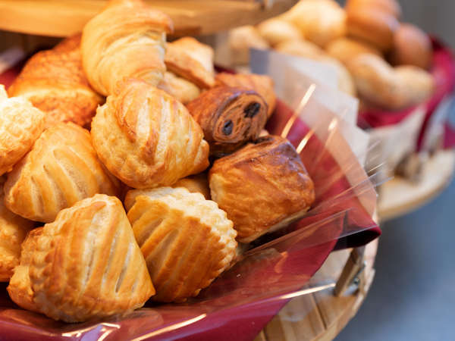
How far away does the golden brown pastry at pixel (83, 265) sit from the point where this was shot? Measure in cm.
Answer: 43
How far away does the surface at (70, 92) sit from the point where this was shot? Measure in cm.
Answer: 53
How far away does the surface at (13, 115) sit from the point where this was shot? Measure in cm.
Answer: 47
